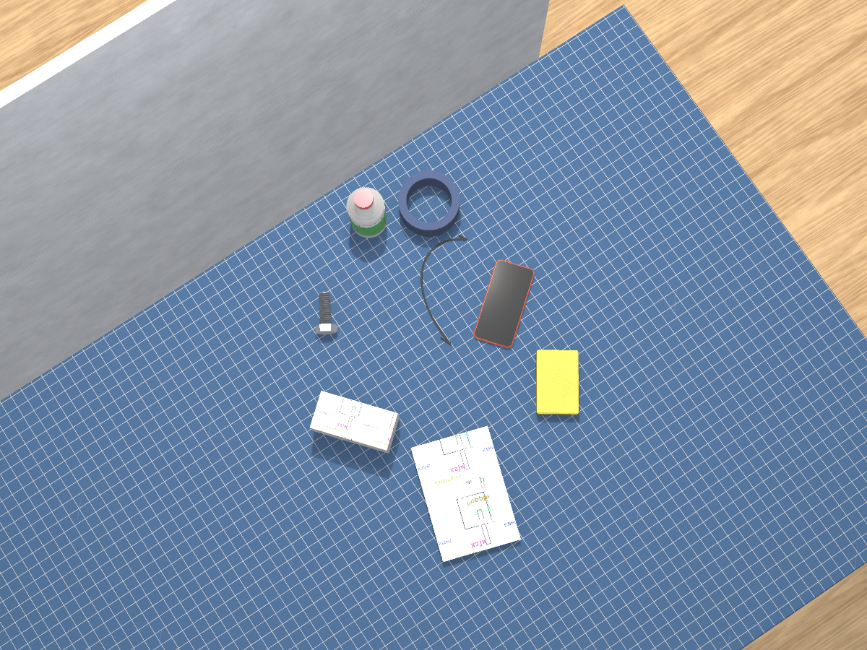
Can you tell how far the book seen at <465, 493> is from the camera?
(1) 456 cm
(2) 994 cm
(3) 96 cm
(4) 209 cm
4

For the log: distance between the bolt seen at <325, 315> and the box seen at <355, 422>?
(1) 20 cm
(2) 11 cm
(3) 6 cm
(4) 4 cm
1

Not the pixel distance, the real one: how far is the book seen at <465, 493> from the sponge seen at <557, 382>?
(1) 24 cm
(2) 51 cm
1

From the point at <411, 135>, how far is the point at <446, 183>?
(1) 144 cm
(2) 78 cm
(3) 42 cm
2

